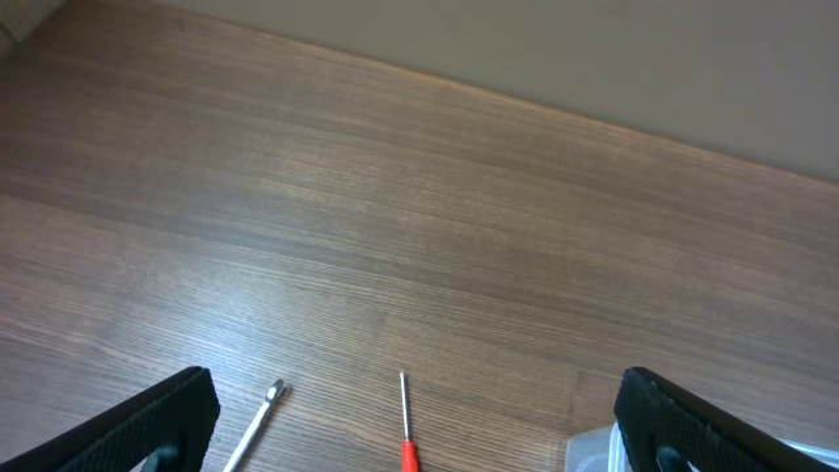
the thin silver rod at (403, 380) lateral position vs fingertips: left by 1.4 cm
shift to point the jaws at the silver shaft at (278, 388): left by 10.7 cm / down by 17.1 cm
gripper advance needed to reach the silver shaft at (278, 388): 16.6 cm
the thin silver rod at (403, 380) forward separation from the fingertips along the approach axis: 17.8 cm
